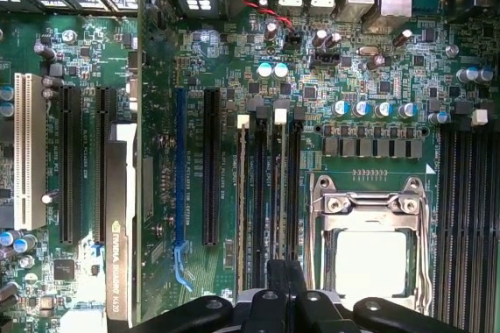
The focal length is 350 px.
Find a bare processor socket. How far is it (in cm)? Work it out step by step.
Position in the image: (372, 254)
Edges: (320, 243), (428, 245)
Size in the image = sqrt((428 - 320)^2 + (245 - 243)^2) = 108 px
True size ≈ 6.7 cm
Distance = focal length * true size / size in the image = 350 * 6.7 / 108 = 21.7 cm
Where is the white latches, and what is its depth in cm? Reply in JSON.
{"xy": [280, 115], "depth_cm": 18.9}
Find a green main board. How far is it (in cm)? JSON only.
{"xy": [398, 64], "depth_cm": 20.8}
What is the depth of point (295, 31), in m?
0.185
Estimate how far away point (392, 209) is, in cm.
20.6
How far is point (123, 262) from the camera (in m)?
0.135
